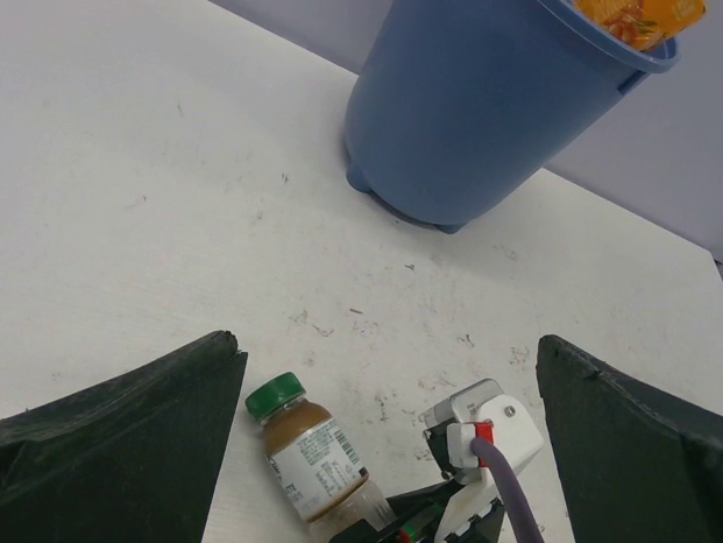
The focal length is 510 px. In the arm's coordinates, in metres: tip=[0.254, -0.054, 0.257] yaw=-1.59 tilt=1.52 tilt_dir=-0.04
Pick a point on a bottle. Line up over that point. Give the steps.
Bottle: at (314, 463)
Spot straight below the gripper: (203, 506)
Gap right in the picture ≈ 0.055 m
Gap up in the picture ≈ 0.024 m
Picture right, in the arm's axes = (cos(yaw), sin(yaw)) = (cos(-1.59), sin(-1.59)) = (-0.019, -1.000)
Picture up, in the arm's axes = (-sin(yaw), cos(yaw)) = (1.000, -0.019)
Move = gap right × picture right + gap up × picture up = 0.055 × (-0.019, -1.000) + 0.024 × (1.000, -0.019) = (0.023, -0.055) m
New position = tip + move = (0.254, -0.054) + (0.023, -0.055) = (0.277, -0.109) m
Distance to move = √(0.023² + (-0.055)²) = 0.060 m
Lined up already (within 0.02 m)? 0.060 ≥ 0.02, so no
